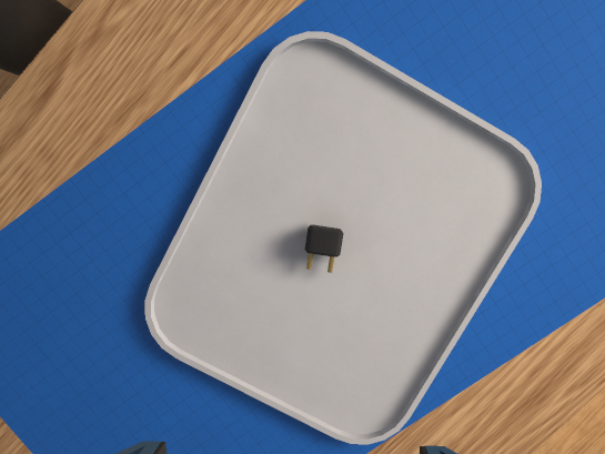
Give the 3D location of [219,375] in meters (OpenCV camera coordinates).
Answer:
(-0.077, 0.139, 0.386)

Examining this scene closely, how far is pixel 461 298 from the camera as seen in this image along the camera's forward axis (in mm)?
380

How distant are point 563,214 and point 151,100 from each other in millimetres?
385

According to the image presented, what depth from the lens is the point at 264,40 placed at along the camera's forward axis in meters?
0.364

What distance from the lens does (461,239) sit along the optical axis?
14.72 inches

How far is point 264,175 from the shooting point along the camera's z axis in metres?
0.373

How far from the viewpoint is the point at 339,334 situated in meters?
0.387

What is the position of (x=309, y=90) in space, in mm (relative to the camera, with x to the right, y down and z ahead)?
(6, -118, 364)

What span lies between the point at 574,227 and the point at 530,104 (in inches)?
4.69

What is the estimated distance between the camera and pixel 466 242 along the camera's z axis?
374 mm

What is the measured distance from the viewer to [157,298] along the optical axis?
388 mm

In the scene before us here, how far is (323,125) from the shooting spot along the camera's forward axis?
36.7 centimetres

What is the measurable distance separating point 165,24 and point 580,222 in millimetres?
409

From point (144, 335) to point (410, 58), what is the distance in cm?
35.0
